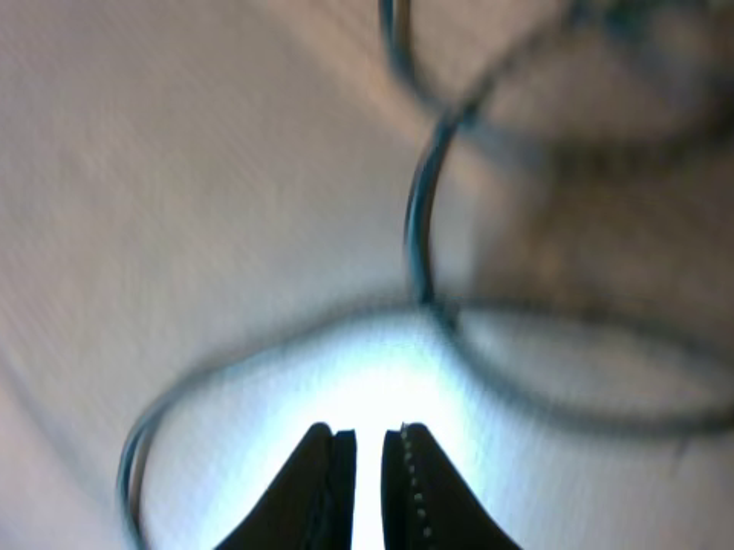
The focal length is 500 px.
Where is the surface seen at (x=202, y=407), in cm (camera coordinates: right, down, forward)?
(-6.1, 4.9, 18.3)

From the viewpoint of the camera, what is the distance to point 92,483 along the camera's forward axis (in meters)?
0.203

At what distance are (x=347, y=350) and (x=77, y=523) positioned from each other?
147 millimetres

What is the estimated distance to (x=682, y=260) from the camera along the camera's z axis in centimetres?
13.3

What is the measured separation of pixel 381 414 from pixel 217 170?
100mm

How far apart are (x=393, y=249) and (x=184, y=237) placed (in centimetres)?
7.8

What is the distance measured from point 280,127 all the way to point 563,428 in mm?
129

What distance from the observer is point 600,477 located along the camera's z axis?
14.3cm

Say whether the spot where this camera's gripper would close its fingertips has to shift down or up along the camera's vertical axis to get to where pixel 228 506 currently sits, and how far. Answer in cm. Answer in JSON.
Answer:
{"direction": "down", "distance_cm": 5.2}

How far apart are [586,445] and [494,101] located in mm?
104

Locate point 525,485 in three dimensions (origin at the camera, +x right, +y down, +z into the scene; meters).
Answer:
(0.048, 0.064, 0.150)

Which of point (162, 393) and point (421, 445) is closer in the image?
point (421, 445)

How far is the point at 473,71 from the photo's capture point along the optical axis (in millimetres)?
145

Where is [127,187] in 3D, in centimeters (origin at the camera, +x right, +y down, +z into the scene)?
(-9.0, -3.3, 18.5)

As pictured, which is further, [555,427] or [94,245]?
[94,245]

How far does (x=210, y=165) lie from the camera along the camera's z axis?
0.174 metres

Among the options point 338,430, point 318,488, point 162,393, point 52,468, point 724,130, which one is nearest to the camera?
point 318,488

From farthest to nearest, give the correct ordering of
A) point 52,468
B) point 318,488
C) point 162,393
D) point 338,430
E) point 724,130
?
point 52,468, point 162,393, point 338,430, point 724,130, point 318,488

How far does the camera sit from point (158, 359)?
0.187 metres

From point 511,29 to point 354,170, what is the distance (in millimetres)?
61

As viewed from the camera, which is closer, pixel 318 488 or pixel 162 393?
pixel 318 488

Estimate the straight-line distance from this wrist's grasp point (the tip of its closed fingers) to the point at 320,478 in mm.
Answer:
30

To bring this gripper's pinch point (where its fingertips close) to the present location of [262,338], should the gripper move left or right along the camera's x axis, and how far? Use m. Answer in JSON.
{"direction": "left", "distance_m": 0.036}

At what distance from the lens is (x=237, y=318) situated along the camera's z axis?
0.175 m

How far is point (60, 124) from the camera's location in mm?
193

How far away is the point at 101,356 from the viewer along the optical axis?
196 mm

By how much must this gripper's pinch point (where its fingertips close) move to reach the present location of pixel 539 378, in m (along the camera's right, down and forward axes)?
(0.051, -0.003, 0.051)
